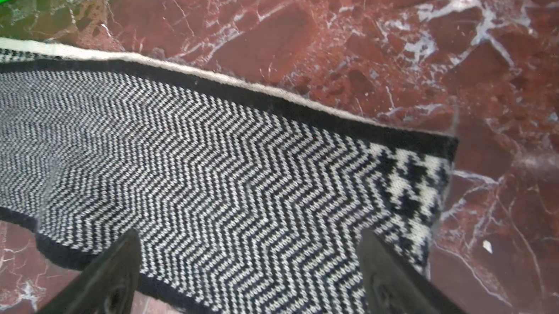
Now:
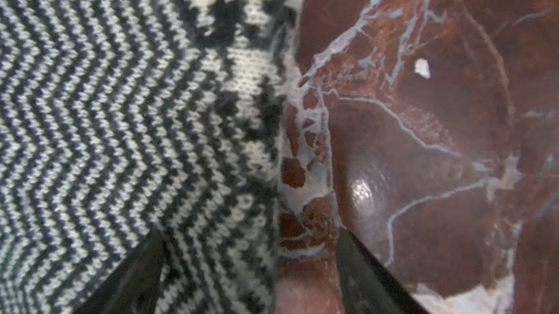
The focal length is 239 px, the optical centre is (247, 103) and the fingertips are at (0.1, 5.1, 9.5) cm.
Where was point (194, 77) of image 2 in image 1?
[385, 224]
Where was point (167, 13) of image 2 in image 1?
[371, 187]
